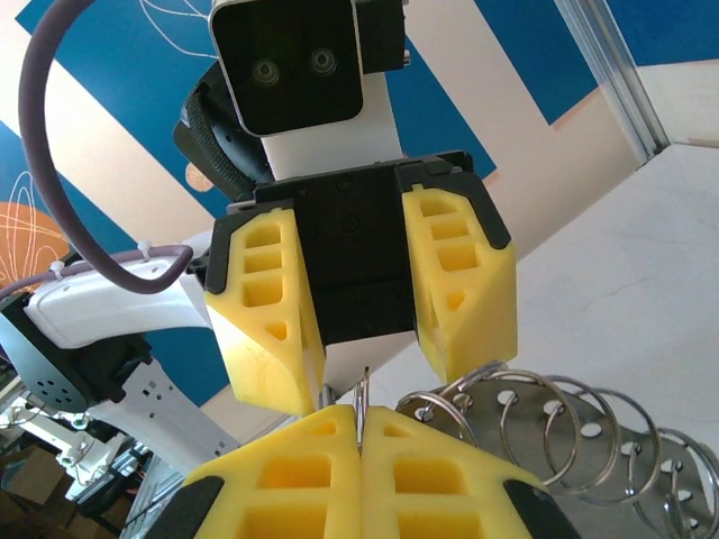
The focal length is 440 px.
Q: What distance is the point at (x=355, y=226) from the camera at? A rough figure will do.
A: Estimated at 163 millimeters.
Q: distance from the point at (x=680, y=218) to the point at (x=279, y=164)? A rough figure will do.
A: ~610 millimeters
Q: Give the depth of the point at (x=179, y=336) relative to the camera. A rough figure will do.
A: I'd say 793 millimeters.
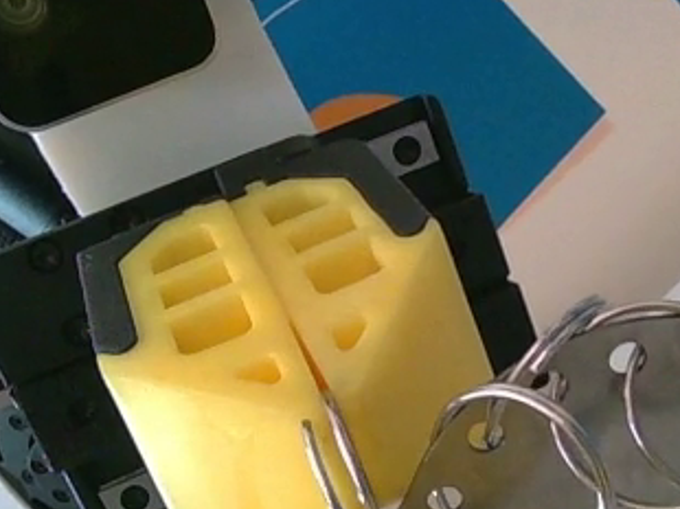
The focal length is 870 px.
Q: What distance is the point at (x=413, y=141) from the camera at? A rough figure will do.
A: Estimated at 183 millimeters.
Q: distance from the point at (x=505, y=356) to the point at (x=196, y=97)? A rough figure will do.
A: ~81 millimeters
Q: Give the depth of the point at (x=262, y=273) relative to the camera. A rough figure will do.
A: I'd say 123 millimeters.
